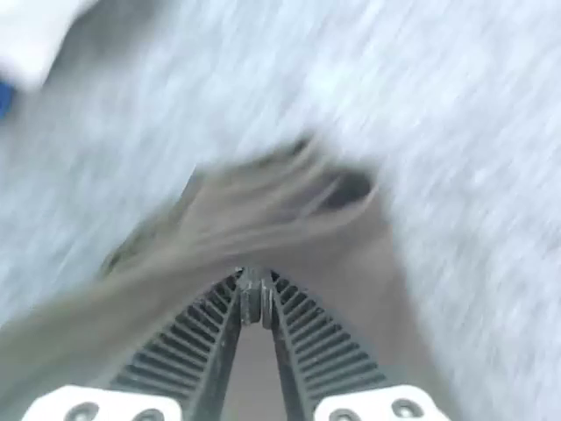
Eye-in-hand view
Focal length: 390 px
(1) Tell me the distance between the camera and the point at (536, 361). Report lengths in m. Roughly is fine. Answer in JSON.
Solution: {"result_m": 0.20}
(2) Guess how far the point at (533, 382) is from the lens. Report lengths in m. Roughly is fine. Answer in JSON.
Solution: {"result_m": 0.20}
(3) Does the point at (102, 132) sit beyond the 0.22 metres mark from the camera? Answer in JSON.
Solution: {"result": false}
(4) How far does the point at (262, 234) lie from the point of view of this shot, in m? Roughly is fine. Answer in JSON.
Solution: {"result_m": 0.15}
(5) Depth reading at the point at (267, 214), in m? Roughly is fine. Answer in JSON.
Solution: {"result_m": 0.15}
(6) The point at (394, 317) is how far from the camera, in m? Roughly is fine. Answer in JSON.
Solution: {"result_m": 0.16}
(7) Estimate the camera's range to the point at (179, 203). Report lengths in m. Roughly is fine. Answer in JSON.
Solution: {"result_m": 0.16}
